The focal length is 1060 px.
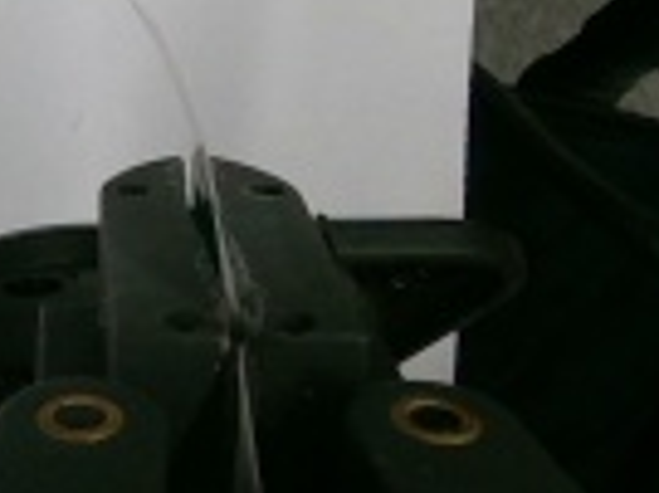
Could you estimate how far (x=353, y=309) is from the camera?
3.58 inches

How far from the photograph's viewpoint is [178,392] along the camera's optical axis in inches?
3.32

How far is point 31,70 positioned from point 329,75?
82 mm

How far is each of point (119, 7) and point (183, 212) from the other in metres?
0.17

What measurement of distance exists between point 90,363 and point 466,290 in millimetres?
58

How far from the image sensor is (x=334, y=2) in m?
0.30

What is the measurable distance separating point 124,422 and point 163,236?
0.124ft

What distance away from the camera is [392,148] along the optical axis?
0.989ft

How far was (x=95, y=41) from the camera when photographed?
27.0cm

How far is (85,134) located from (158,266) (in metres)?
0.18

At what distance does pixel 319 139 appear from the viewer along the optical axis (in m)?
0.29

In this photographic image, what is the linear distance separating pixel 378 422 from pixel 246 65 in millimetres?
221

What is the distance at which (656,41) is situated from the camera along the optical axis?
22.03 inches

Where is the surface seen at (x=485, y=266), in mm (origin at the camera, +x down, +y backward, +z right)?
(2, -134, 18)

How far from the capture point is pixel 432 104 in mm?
307

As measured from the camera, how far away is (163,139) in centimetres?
27.6

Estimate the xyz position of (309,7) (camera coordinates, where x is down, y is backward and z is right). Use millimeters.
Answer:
(-66, -294, -6)

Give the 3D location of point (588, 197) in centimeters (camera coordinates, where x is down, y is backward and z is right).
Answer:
(-1.7, -38.3, 8.4)
